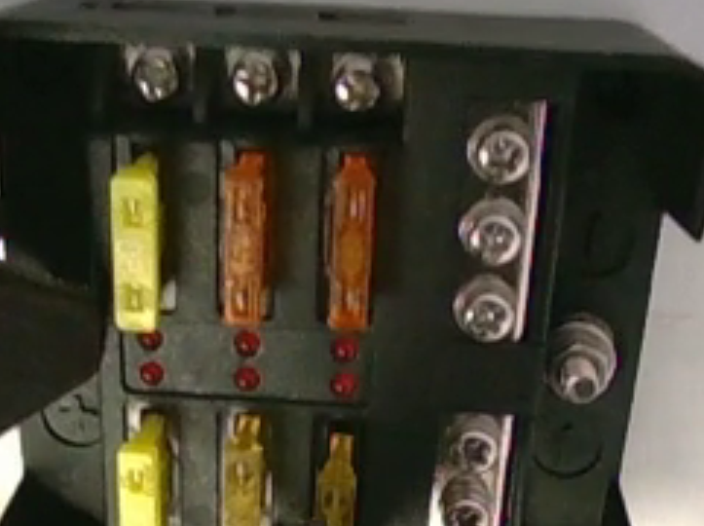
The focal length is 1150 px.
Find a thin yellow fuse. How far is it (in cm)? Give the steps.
Position in the image: (138, 182)
Edges: (133, 162), (138, 332)
Size in the image = √((138 - 133)² + (332 - 162)²) = 170 px
Physical size ≈ 2.0 cm
Depth = focal length × physical size / size in the image = 1150 × 2.0 / 170 = 13.5 cm
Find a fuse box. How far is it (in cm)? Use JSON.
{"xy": [363, 229], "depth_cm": 13.8}
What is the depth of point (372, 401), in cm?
15.2
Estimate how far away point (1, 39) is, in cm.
13.2
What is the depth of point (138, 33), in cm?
12.9
